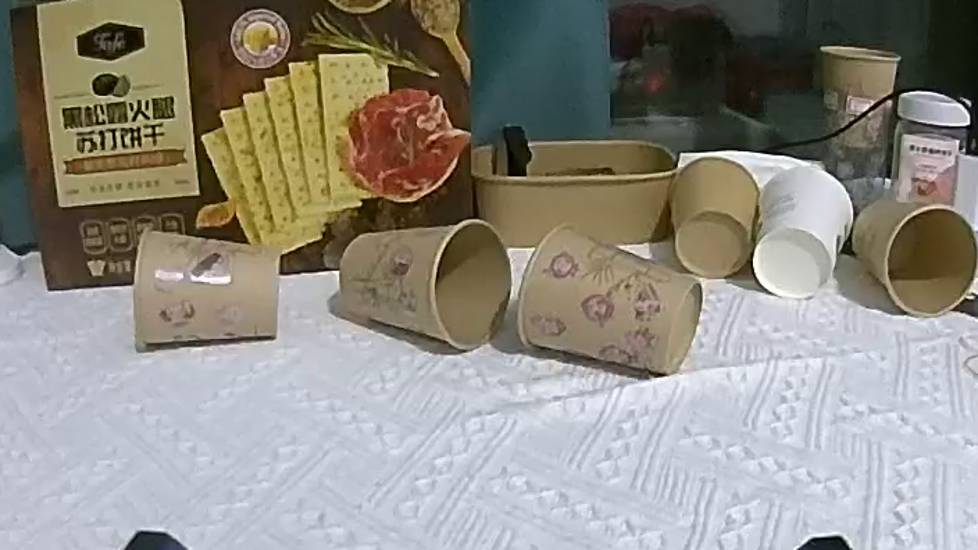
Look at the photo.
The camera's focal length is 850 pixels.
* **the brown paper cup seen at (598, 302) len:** 9.4 centimeters
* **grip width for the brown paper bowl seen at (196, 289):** 6.0 centimeters
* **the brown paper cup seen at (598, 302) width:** 6.0 centimeters
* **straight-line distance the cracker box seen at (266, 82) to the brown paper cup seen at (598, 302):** 28.4 centimeters
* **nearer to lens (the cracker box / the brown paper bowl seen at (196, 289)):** The brown paper bowl
